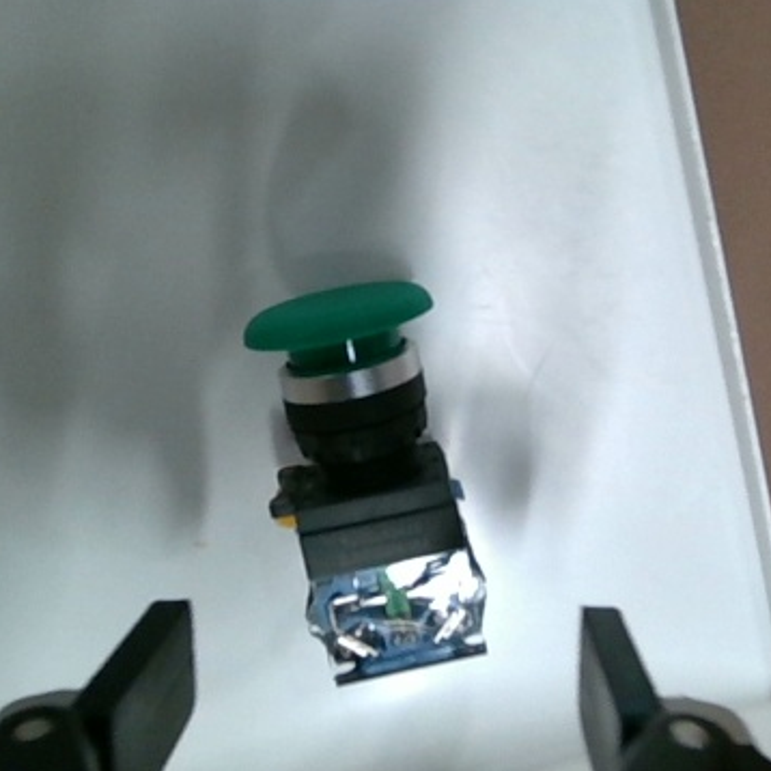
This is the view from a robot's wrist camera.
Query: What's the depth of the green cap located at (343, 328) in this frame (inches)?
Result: 6.7in
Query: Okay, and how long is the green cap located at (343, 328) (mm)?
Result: 37mm
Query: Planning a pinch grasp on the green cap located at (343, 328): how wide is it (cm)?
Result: 1.7cm
